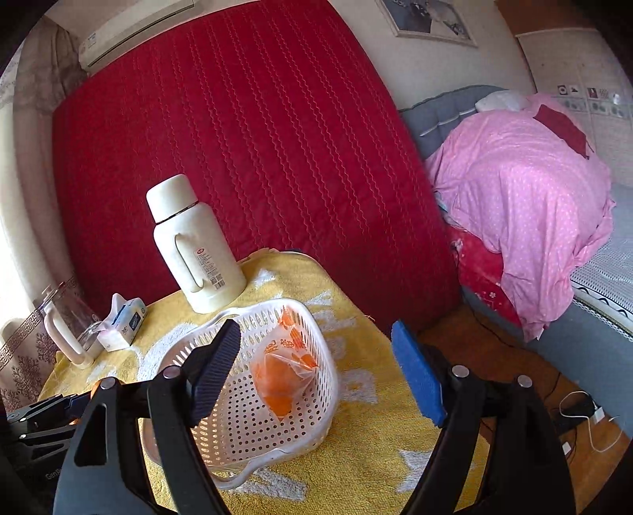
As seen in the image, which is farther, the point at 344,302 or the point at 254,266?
the point at 254,266

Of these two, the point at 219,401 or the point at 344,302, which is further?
the point at 344,302

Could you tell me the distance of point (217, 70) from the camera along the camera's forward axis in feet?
2.53

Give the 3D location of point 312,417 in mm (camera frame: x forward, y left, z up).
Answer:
(182, 1, -139)

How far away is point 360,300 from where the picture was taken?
0.99 meters

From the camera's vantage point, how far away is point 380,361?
0.723 feet

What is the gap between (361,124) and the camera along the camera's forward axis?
911 mm

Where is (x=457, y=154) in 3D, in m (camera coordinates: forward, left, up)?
(1.009, -0.743, 0.542)

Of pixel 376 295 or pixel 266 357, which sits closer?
pixel 266 357

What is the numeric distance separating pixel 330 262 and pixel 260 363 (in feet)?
2.55

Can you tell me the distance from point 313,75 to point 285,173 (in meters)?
0.50

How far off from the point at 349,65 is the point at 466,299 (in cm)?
126.7

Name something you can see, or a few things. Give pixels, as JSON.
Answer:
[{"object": "crinkled clear plastic bag", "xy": [283, 376]}]

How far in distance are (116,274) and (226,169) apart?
0.69 metres

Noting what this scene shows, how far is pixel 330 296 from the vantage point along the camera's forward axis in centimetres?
35.0

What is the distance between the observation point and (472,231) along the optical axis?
0.92 metres

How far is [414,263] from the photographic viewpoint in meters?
1.01

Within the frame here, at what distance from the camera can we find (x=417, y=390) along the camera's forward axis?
0.267 ft
